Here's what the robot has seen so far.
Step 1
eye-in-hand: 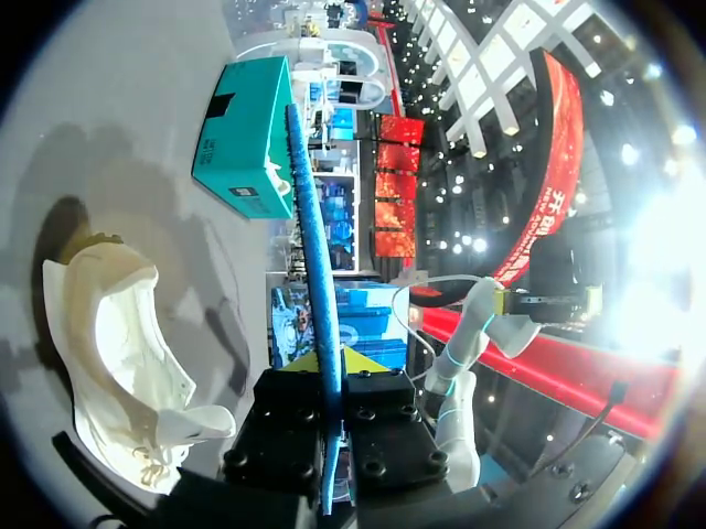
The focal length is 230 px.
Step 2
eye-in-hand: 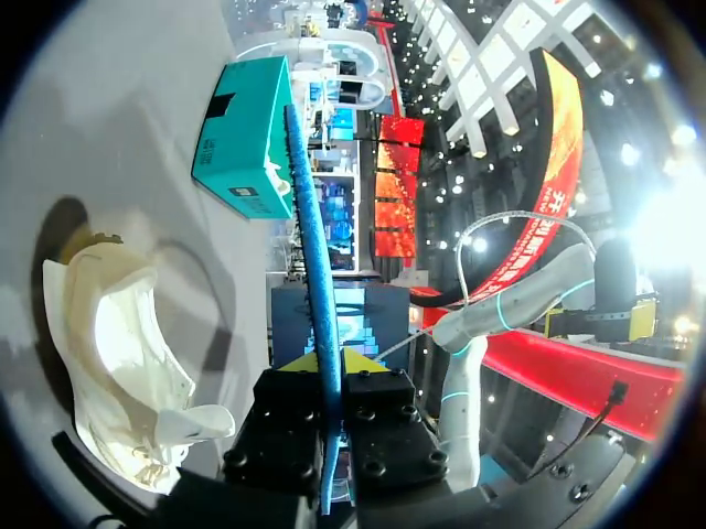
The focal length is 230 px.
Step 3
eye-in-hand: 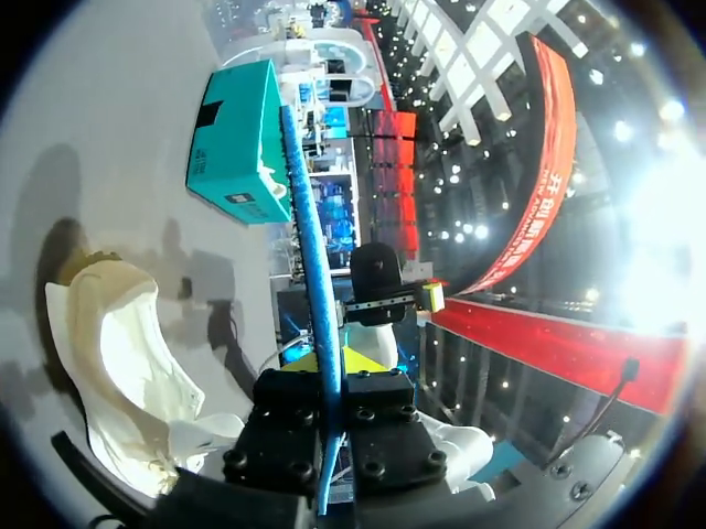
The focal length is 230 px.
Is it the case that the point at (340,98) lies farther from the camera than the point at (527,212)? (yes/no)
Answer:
yes
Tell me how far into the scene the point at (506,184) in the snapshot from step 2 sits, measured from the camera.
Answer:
14.1 feet, roughly.
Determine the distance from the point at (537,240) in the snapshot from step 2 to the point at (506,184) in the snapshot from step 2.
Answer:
My estimate is 5.8 feet.
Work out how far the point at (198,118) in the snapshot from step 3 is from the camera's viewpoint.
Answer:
Approximately 1.1 feet.
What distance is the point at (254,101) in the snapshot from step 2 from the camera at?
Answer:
Its depth is about 1.1 feet.
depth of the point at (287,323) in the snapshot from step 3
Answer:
Close to 8.1 feet.
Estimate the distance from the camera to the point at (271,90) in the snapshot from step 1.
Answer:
1.1 feet or so.
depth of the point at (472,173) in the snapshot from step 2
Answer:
About 17.8 feet from the camera.
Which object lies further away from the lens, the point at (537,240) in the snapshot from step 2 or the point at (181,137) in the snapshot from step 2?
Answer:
Probably the point at (537,240) in the snapshot from step 2.
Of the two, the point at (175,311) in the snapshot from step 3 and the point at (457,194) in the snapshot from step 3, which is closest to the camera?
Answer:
The point at (175,311) in the snapshot from step 3 is closer to the camera.
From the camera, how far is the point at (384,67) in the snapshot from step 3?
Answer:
It's 20.1 feet away.
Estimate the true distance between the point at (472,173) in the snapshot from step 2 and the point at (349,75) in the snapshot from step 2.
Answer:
The distance is about 14.2 feet.
